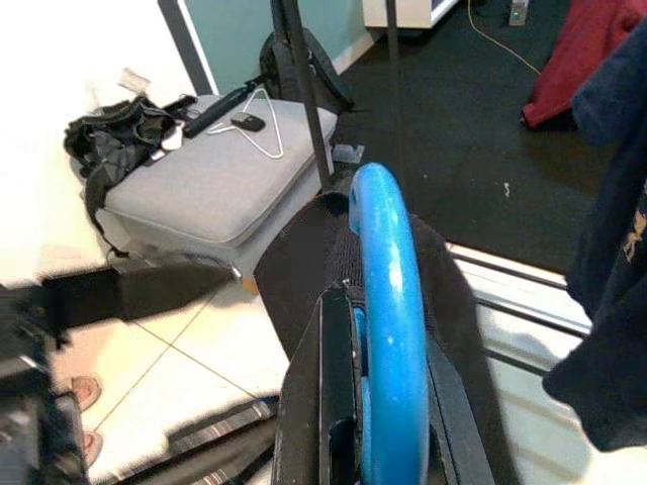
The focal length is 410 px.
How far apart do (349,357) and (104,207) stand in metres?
1.170

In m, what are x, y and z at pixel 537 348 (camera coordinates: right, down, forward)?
(0.496, 0.256, 0.943)

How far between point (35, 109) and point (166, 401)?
0.797 m

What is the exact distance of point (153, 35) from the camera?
3.916 feet

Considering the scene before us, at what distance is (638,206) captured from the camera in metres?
0.433

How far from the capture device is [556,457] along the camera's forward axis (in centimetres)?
79.6

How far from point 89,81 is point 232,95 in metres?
0.380

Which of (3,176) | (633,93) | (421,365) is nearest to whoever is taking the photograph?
(421,365)

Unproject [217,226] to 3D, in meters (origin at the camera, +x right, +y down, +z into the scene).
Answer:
(-0.233, -0.025, 0.900)

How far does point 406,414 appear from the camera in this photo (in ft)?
0.195

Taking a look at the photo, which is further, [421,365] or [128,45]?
[128,45]

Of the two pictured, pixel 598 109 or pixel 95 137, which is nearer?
pixel 598 109

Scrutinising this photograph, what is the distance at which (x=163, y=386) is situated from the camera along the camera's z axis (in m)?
1.055

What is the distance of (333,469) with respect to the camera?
0.210ft

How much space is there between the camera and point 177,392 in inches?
40.83

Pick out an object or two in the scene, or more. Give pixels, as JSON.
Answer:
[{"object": "blue hanger hook", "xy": [386, 303]}]

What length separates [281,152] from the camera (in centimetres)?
104.0

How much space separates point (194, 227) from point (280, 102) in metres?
0.523
